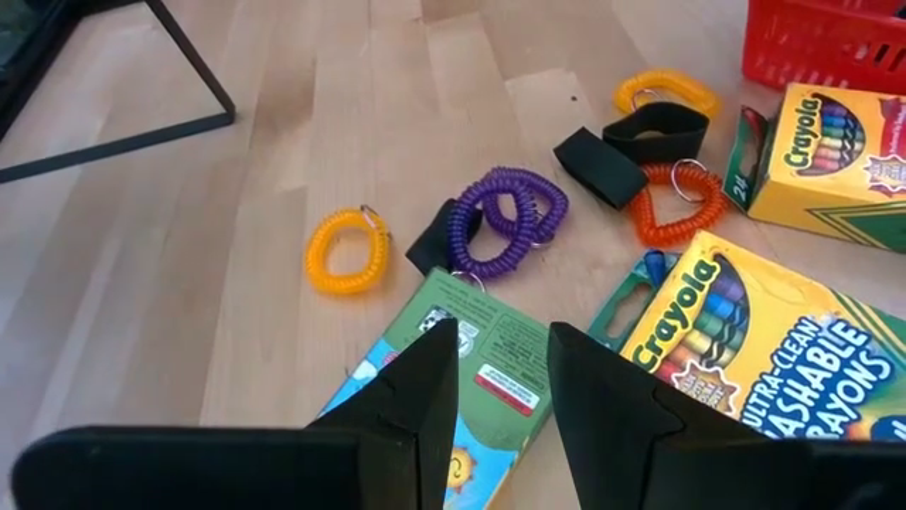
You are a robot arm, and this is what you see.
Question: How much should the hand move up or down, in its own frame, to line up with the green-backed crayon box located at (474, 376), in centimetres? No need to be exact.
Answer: down by 5 cm

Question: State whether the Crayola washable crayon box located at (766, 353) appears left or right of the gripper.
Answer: right

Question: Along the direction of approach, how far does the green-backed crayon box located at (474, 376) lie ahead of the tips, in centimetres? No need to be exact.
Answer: about 6 cm

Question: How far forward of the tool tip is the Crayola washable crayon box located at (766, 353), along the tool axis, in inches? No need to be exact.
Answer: about 2 in

